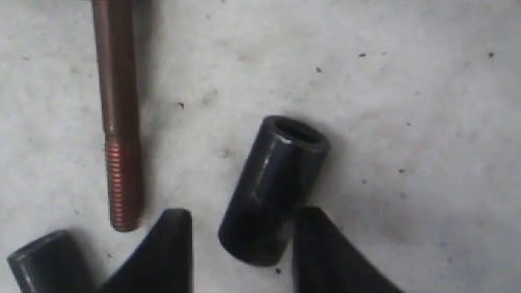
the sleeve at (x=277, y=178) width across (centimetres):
1.7
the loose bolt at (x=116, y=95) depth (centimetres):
13.1
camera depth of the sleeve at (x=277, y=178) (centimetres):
12.0
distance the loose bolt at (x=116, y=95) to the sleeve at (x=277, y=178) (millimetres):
47
